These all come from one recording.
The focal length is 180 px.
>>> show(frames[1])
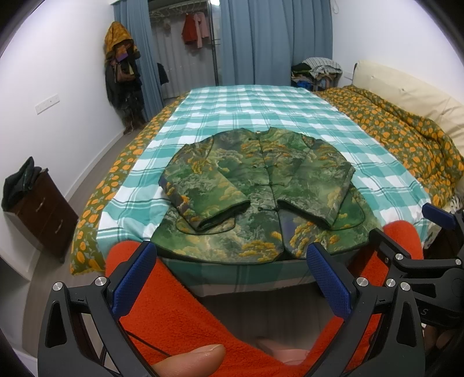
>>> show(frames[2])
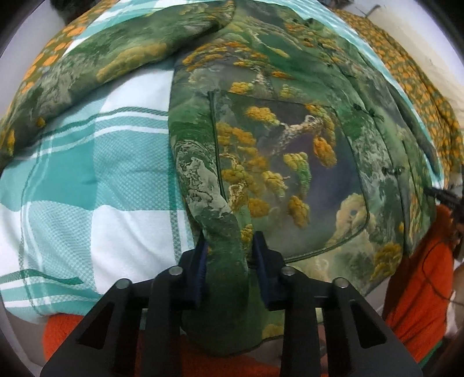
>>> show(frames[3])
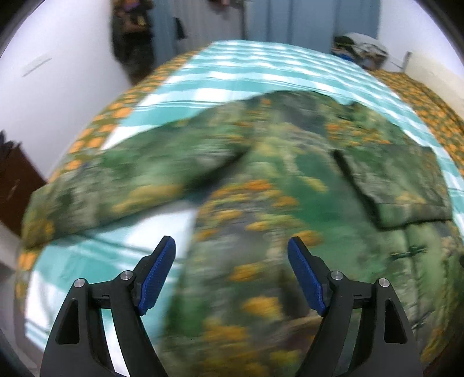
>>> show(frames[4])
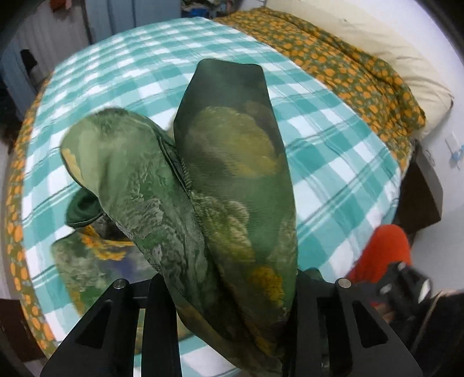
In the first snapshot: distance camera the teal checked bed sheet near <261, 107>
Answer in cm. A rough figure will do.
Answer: 111 centimeters
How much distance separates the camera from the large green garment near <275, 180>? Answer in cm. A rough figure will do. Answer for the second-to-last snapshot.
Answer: 21 centimeters
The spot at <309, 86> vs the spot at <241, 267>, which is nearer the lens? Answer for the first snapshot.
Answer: the spot at <241, 267>
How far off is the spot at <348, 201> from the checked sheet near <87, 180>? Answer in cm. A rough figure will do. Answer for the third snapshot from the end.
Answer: 24 centimeters
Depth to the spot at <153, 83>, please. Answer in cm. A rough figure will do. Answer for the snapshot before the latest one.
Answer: 54 centimeters
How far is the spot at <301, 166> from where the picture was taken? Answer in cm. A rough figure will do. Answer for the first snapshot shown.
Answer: 53 centimeters
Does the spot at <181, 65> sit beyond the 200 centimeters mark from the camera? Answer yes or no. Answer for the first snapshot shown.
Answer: yes
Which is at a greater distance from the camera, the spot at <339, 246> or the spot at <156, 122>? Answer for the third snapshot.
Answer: the spot at <156, 122>
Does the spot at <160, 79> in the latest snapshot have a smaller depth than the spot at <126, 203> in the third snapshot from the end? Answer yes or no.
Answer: no
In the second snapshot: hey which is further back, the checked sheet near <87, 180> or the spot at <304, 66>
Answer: the spot at <304, 66>
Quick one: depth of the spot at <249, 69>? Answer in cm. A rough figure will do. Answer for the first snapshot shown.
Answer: 219 centimeters
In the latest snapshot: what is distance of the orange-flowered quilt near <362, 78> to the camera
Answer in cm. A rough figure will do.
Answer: 54 centimeters
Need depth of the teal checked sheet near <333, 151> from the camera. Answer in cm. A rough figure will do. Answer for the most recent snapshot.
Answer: 41 centimeters
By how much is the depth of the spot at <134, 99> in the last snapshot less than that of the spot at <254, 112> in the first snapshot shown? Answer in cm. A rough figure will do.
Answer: 58 centimeters
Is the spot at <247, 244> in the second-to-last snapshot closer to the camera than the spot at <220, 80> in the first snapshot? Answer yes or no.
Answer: yes
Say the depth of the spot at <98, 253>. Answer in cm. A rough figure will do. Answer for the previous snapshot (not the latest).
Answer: 18 centimeters
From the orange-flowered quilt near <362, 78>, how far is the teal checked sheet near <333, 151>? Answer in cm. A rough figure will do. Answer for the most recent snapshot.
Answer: 56 centimeters
